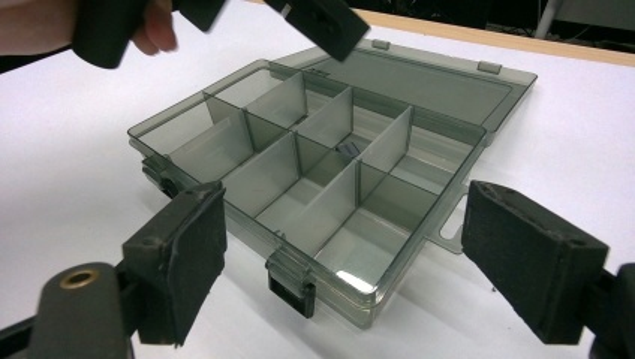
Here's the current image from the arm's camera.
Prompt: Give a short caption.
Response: Open compartment case on a white table

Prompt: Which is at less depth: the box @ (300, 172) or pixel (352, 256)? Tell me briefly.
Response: Pixel (352, 256).

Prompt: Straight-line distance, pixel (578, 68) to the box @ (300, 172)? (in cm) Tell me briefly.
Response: About 28.6 cm.

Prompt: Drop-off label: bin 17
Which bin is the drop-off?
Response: Bin 17

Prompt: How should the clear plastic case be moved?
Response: Close and latch the lid first, then lift it while keeping it level so nothing spills.

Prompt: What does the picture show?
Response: An open, translucent grey-green plastic case with divided compartments sits on a white table, with black gripper fingers in the foreground.

